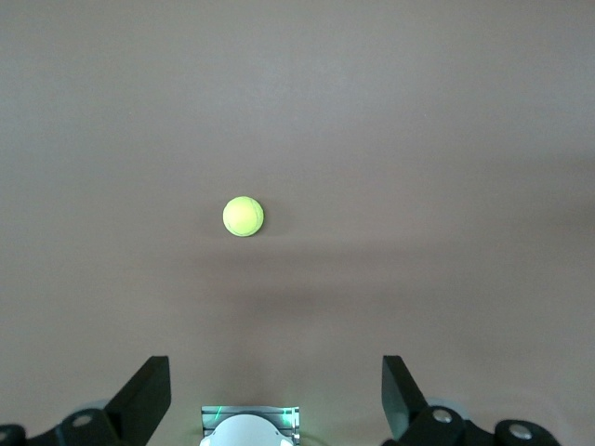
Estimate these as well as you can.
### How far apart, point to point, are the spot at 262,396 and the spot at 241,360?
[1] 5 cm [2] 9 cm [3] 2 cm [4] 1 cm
2

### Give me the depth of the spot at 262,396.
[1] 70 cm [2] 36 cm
1

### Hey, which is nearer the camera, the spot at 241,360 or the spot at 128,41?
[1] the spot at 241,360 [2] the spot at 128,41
2

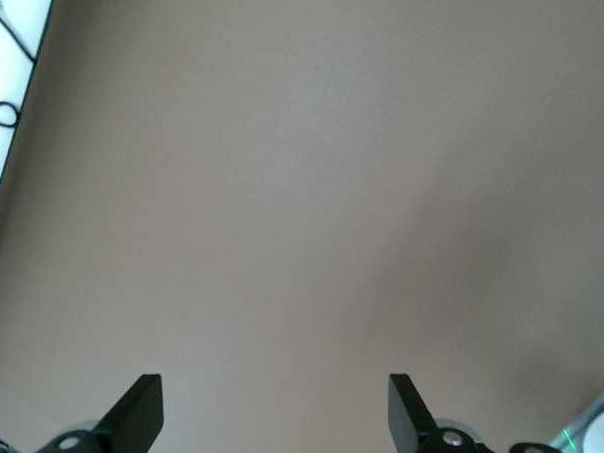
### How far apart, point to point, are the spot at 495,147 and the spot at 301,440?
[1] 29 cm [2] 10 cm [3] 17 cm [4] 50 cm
4

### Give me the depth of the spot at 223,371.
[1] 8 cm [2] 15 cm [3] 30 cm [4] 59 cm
4

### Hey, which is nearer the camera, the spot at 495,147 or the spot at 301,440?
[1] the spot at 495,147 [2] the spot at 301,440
1

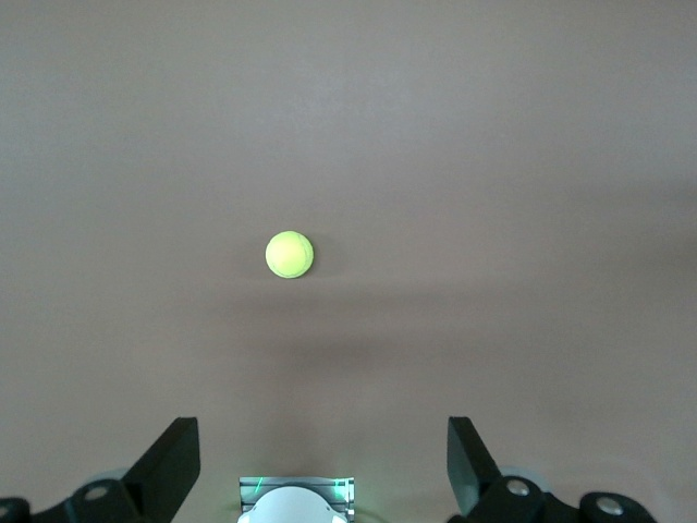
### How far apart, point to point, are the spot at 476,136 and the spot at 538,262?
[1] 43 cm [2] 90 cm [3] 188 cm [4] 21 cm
4

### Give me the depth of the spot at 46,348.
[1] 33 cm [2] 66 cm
2

